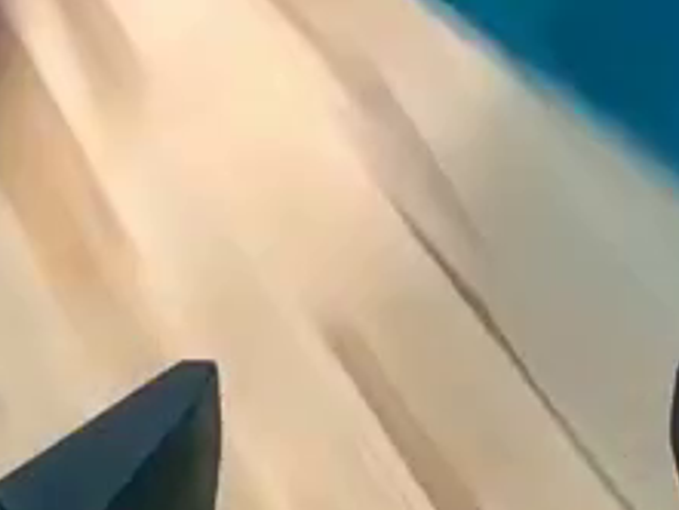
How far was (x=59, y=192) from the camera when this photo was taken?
0.402m

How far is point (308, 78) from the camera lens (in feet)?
1.126

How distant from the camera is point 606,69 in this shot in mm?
282

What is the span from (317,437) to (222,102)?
0.128m

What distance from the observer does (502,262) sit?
0.287m

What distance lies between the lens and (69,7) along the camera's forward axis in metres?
0.427

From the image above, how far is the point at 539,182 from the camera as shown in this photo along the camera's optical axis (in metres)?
0.286

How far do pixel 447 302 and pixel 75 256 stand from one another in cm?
16.4

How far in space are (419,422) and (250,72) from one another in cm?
14.4

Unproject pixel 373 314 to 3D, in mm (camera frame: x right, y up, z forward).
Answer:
(11, -18, 308)

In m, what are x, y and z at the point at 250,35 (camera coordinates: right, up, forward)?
(-0.032, 0.079, 0.364)

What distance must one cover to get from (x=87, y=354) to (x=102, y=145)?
0.082m

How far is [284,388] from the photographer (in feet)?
1.050

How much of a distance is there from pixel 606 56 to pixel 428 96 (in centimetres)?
5.8

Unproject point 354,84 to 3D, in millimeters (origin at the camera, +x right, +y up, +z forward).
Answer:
(5, 56, 332)

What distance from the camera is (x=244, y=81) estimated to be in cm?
36.0

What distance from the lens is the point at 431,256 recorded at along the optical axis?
11.85 inches

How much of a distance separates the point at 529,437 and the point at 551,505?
1.9cm

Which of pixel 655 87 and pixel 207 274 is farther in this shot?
pixel 207 274

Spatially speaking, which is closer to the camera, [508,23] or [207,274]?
[508,23]
